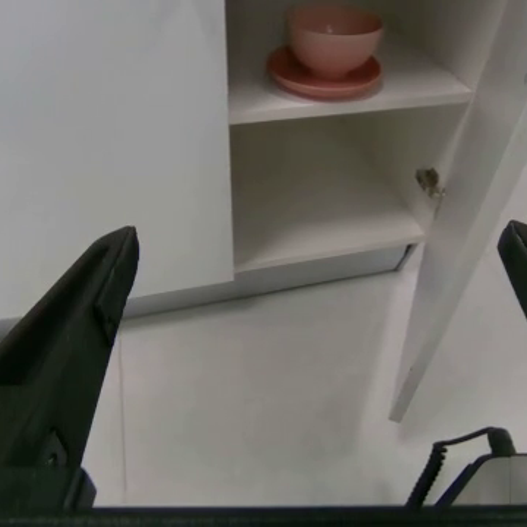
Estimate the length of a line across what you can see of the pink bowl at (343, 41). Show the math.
Actual size ≈ 12.3 cm
Edges: (290, 41), (378, 41)
Size in the image = 378 − 290 = 88 px
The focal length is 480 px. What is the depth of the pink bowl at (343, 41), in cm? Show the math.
Distance = focal length × actual size ÷ size in the image = 480 × 12.3 ÷ 88 = 67.1 cm
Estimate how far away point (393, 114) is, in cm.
94.0
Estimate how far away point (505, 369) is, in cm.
86.1
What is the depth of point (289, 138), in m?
1.08
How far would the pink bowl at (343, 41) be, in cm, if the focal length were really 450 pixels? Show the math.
Distance = focal length × actual size ÷ size in the image = 450 × 12.3 ÷ 88 = 62.9 cm
